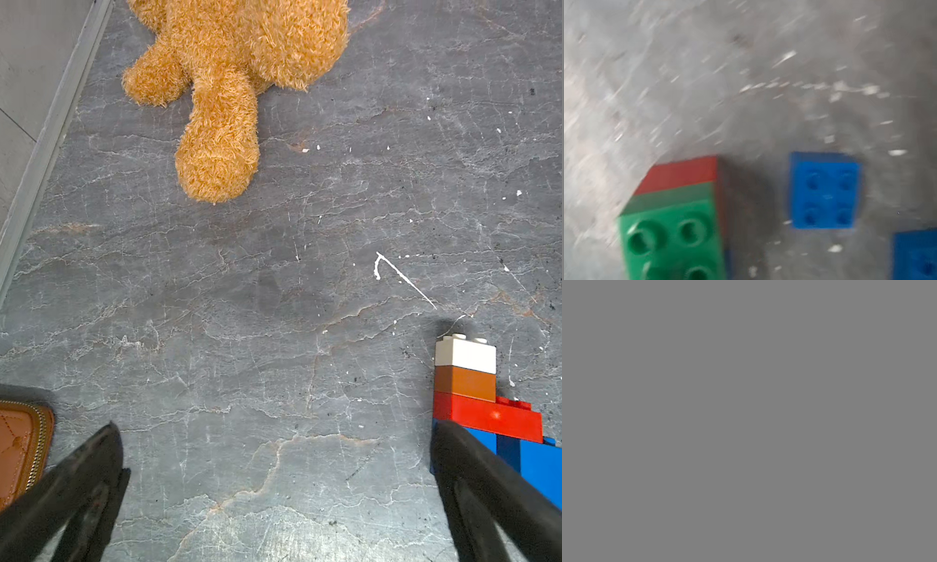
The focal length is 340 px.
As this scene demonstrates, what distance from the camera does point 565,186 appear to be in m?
0.174

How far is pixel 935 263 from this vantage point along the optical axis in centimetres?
17.2

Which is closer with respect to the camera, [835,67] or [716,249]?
[716,249]

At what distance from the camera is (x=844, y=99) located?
174 mm

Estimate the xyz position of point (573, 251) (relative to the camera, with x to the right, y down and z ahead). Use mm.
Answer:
(-86, 51, 181)

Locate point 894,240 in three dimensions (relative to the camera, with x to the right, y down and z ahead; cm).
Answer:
(8.4, 5.4, 19.0)

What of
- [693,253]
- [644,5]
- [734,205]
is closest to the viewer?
[693,253]

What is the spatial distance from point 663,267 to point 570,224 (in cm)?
7.9

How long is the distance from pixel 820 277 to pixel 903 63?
0.395ft

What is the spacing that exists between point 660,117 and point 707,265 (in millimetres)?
76

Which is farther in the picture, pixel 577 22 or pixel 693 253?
pixel 577 22

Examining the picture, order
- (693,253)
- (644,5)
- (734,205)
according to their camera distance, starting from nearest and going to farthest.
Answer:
(693,253) → (644,5) → (734,205)

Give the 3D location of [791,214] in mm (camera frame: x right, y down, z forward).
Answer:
(22, 37, 183)

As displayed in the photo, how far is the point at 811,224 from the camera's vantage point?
0.162 metres

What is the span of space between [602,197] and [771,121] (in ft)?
0.295

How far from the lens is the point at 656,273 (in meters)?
0.122

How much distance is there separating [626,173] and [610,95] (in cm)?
3.6

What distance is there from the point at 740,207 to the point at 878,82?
0.316 feet

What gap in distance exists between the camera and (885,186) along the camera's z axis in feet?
0.608

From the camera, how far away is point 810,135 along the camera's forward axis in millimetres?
177

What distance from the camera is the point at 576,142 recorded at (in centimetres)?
17.1

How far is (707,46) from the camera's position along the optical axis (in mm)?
165
